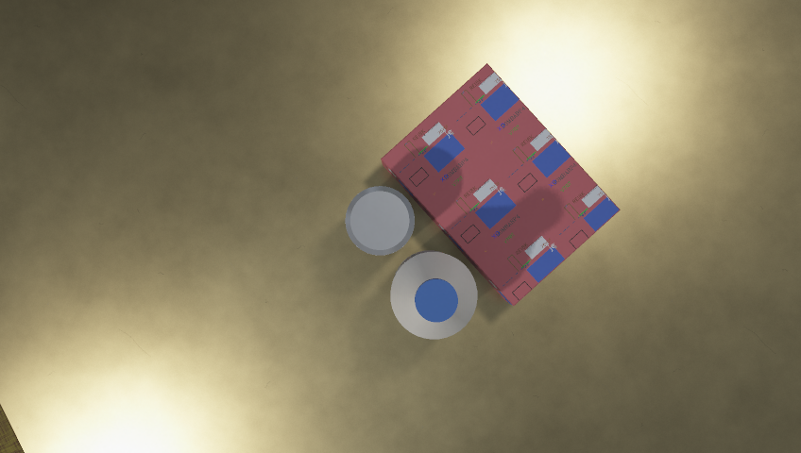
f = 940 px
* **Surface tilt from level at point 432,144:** 0 deg
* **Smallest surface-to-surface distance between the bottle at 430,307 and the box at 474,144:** 0.009m
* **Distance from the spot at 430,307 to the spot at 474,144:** 0.184m
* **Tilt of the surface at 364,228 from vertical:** 90 deg
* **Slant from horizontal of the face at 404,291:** 63 deg
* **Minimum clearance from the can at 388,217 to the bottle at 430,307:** 0.011m
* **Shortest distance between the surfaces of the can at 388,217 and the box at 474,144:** 0.008m
